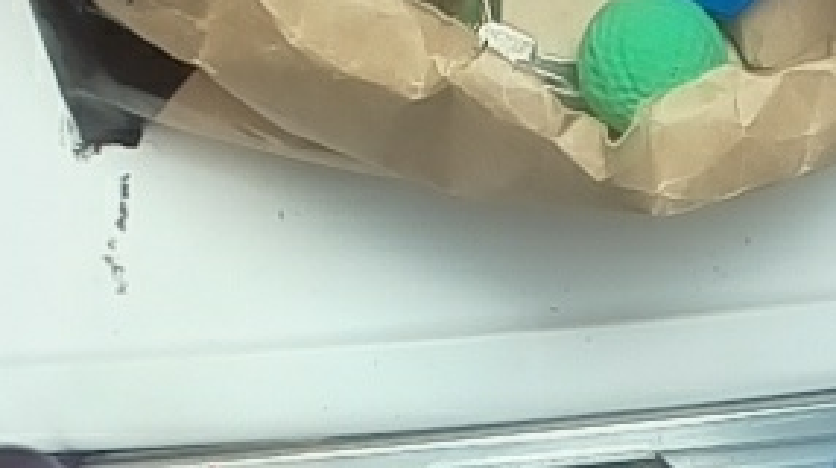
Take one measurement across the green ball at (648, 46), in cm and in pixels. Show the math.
Real span ≈ 4.0 cm
Edges: (577, 93), (702, 11)
Span in the image = √((702 − 577)² + (93 − 11)²) = 149 px
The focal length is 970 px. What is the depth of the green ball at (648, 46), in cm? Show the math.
Depth = focal length × real span ÷ span in the image = 970 × 4.0 ÷ 149 = 26.0 cm
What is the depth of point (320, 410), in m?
0.28
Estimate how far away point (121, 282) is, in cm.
28.5
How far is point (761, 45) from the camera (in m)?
0.29
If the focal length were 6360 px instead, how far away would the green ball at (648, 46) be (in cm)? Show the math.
Depth = focal length × real span ÷ span in the image = 6360 × 4.0 ÷ 149 = 170.7 cm
